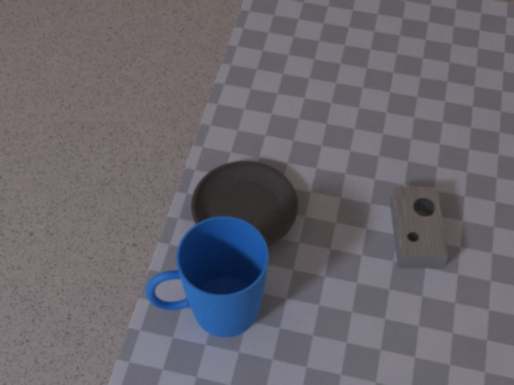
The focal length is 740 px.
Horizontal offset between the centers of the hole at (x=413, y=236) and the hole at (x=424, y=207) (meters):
0.046
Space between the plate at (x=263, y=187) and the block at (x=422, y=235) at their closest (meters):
0.119
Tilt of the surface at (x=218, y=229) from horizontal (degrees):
88
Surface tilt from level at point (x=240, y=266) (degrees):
84
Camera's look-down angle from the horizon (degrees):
56
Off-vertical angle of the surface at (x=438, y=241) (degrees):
90
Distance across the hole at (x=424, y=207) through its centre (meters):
0.027
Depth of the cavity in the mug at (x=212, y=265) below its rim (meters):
0.117
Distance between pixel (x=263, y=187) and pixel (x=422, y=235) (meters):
0.211
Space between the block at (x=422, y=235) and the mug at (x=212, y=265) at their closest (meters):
0.170
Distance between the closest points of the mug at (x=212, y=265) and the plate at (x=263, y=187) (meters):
0.027
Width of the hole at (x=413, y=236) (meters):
0.014
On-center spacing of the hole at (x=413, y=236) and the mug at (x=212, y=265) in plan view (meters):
0.235
